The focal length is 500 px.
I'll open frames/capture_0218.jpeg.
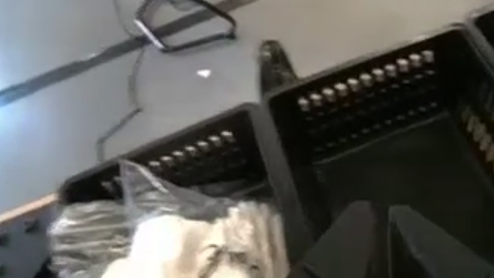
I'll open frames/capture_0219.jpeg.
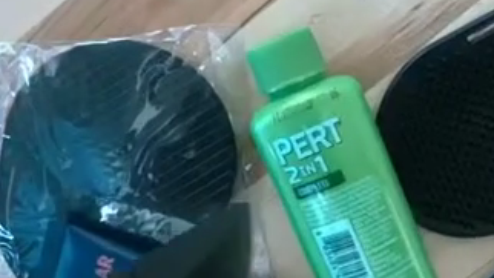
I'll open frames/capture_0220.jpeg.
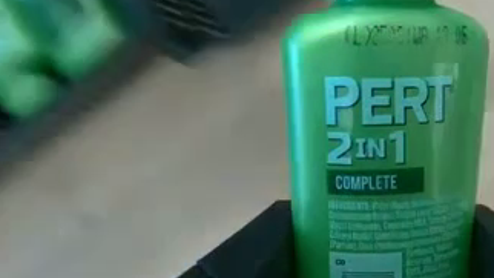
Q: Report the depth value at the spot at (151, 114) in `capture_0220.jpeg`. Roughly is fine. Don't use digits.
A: twenty-four centimetres
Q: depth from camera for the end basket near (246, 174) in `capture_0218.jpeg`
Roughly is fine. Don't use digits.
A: twenty-nine centimetres
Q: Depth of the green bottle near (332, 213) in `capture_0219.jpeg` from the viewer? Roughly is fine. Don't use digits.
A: fifteen centimetres
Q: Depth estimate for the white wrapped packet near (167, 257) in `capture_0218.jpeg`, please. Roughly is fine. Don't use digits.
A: twenty-one centimetres
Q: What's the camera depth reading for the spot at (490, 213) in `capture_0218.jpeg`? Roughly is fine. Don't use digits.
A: twenty-three centimetres
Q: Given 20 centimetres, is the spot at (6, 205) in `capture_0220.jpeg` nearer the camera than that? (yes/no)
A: no
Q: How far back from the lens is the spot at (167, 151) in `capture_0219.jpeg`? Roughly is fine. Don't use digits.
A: seventeen centimetres
